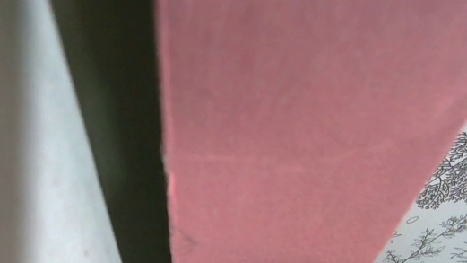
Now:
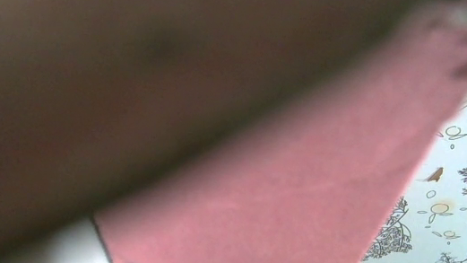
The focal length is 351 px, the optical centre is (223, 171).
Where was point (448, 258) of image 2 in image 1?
[394, 257]
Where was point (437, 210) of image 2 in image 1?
hidden
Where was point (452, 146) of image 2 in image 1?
hidden
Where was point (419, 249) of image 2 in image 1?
hidden
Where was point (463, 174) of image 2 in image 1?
hidden
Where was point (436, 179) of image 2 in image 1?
hidden
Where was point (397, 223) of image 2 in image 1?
hidden
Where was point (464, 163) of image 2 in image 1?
hidden
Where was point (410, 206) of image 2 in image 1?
hidden
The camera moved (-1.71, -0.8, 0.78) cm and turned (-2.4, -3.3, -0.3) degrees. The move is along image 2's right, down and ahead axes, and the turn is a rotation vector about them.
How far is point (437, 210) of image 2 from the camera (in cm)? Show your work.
Match in image 1: hidden, so can't triangulate
Depth by eye ≈ 20.4 cm
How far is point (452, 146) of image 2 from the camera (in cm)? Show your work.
Match in image 1: hidden, so can't triangulate
Depth by eye ≈ 17.2 cm
